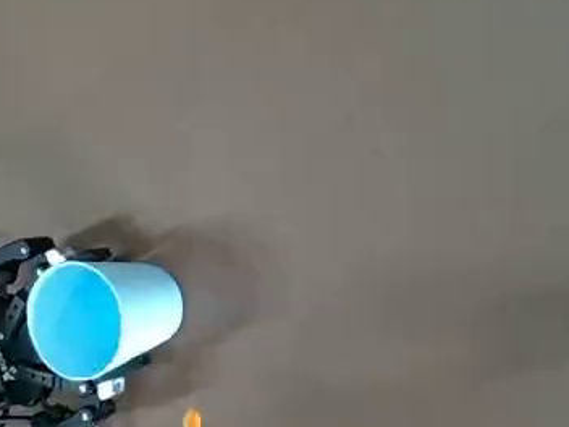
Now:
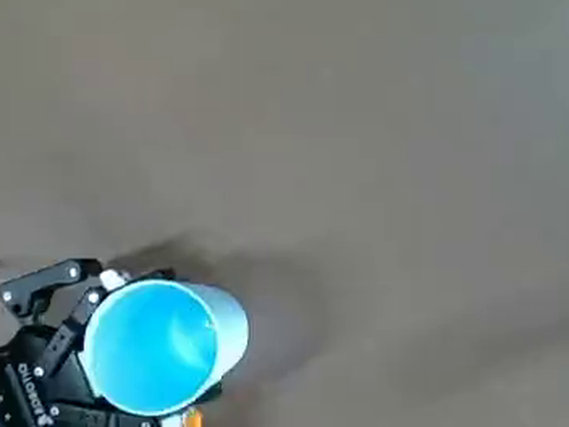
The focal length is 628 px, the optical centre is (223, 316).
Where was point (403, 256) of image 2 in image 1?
[313, 236]
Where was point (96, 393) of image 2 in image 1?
[40, 359]
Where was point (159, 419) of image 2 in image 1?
[94, 383]
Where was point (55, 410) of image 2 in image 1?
[14, 369]
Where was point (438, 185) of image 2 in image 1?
[342, 170]
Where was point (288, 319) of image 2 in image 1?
[218, 291]
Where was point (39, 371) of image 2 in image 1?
[0, 335]
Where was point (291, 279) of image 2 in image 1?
[220, 254]
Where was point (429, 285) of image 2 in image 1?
[335, 264]
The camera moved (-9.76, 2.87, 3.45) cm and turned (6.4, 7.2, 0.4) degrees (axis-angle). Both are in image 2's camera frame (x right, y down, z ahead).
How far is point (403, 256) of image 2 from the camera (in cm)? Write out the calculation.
Same point in image 1: (313, 236)
Lens distortion: small
With the camera's turn undone = (313, 236) rotated by (-6.4, -7.2, -0.4) degrees = (233, 307)
Shift in x = 233 - 403 = -170 px
Pixels from centre = 233 - 223 = 10 px
Depth = (focal length * move right - pixels from centre * move ahead) / shift = (628 * (-9.76) - 10 * 3.45) / (-170) = (-6129.28 - 34.5) / (-170) = -6163.78 / (-170) = 36.3 cm
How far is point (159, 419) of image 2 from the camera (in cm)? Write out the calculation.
Same point in image 1: (94, 383)
Lens distortion: small
With the camera's turn undone = (94, 383) rotated by (-6.4, -7.2, -0.4) degrees = (6, 460)
Shift in x = 6 - 159 = -153 px
Pixels from centre = 6 - 223 = -217 px
Depth = (focal length * move right - pixels from centre * move ahead) / shift = (628 * (-9.76) - (-217) * 3.45) / (-153) = (-6129.28 - (-748.65)) / (-153) = -5380.63 / (-153) = 35.2 cm
